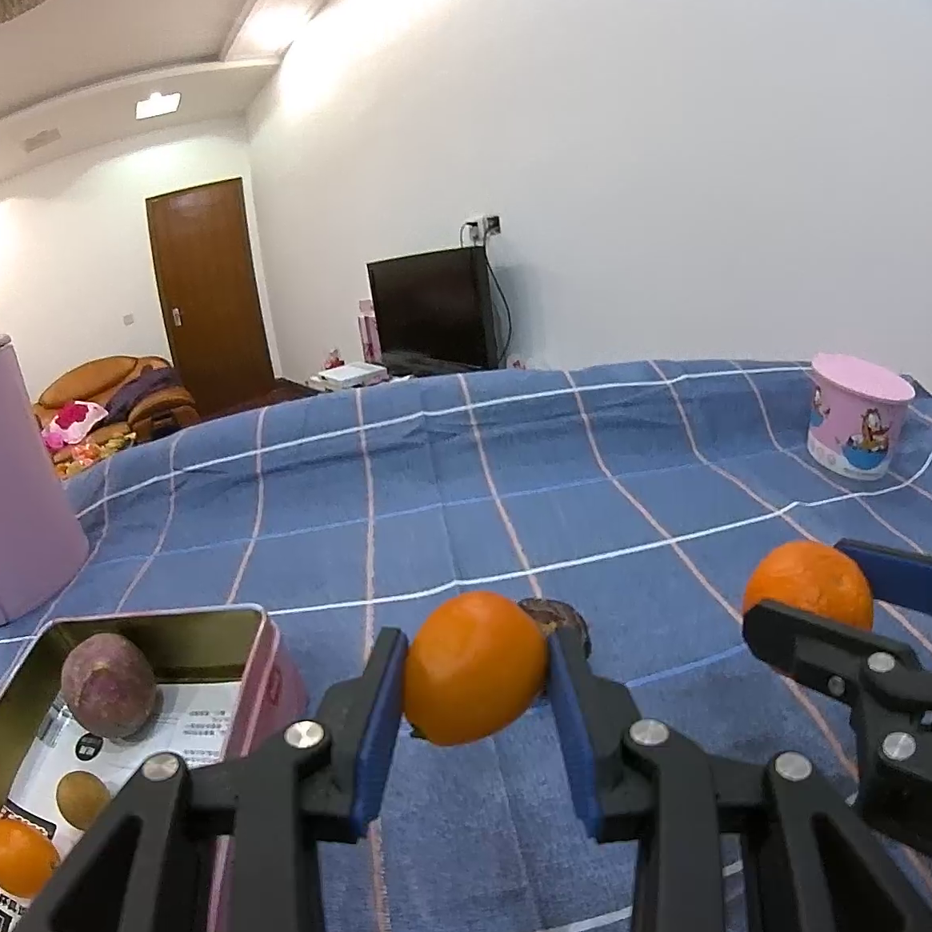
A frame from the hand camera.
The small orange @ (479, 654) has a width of 3.8 cm.
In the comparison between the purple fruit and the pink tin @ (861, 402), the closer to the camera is the purple fruit.
